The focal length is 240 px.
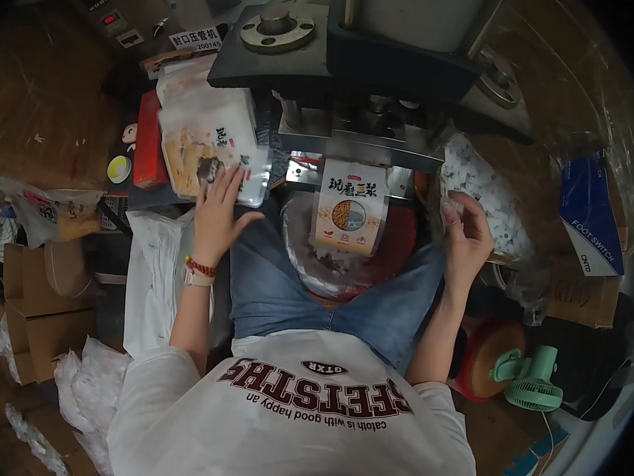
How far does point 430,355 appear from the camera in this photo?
318mm

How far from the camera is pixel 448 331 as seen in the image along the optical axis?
302 mm

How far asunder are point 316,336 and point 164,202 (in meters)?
0.36

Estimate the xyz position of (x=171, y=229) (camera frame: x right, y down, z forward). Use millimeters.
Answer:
(-321, -21, 473)

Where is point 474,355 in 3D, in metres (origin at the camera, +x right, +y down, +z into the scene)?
(0.528, 0.373, 0.608)

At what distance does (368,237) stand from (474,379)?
0.68 m

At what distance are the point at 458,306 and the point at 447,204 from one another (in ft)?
0.45

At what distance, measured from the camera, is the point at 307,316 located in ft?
1.66

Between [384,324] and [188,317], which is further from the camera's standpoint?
[384,324]

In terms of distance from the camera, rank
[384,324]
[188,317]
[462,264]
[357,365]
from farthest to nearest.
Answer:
[384,324] > [188,317] > [357,365] > [462,264]

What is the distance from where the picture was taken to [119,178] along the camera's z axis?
1.256 feet

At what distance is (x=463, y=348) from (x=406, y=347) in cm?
37.8

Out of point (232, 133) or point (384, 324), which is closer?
point (232, 133)

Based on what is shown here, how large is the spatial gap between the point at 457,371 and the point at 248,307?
2.493 feet

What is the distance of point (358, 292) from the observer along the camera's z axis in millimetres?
568

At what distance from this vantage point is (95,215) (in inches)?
17.03

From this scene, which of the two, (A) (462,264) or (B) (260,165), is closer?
(A) (462,264)

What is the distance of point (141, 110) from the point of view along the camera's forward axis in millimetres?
352

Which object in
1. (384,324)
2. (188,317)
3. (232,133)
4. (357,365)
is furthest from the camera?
(384,324)

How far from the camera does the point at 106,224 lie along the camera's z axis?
2.799 ft

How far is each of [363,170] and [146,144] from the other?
0.39 metres

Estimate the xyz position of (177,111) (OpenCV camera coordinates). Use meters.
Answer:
(-0.247, -0.235, 0.346)

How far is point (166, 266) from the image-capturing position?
439 millimetres
